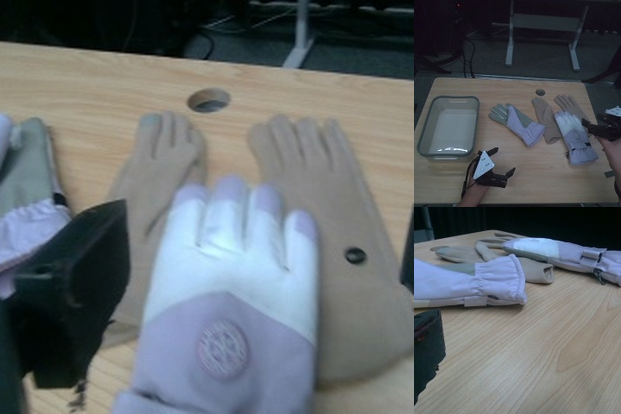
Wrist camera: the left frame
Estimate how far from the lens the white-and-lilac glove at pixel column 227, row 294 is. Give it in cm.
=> 21.7cm
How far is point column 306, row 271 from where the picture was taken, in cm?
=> 23.0cm
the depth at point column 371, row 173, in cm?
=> 31.8cm
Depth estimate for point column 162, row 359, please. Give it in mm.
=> 197mm
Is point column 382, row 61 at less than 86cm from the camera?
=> no
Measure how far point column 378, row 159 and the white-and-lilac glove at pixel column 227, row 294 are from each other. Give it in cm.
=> 20.3cm
